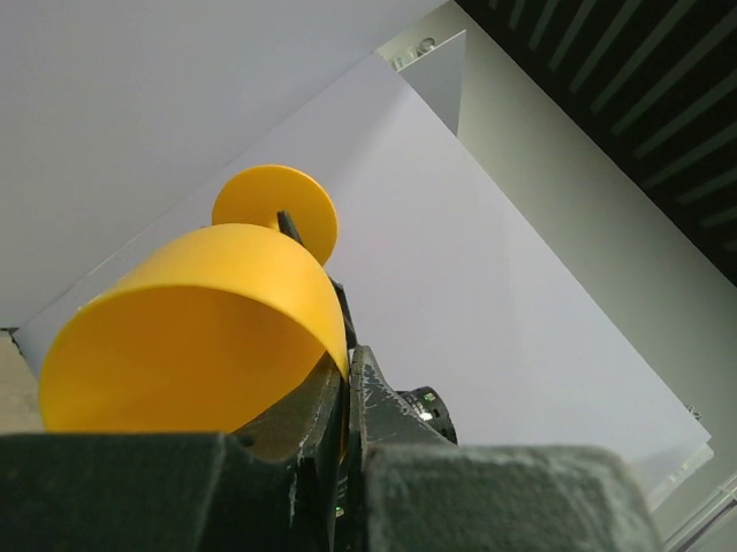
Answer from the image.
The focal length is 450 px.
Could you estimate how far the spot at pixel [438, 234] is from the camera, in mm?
Approximately 873 mm
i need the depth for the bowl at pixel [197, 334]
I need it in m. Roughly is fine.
Approximately 0.17 m
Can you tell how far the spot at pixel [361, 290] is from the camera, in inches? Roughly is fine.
Approximately 34 in
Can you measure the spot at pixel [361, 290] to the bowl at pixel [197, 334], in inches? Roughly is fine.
Approximately 28 in
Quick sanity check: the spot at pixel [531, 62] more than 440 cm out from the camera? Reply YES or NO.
NO
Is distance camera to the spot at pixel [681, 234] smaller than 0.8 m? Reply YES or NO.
NO
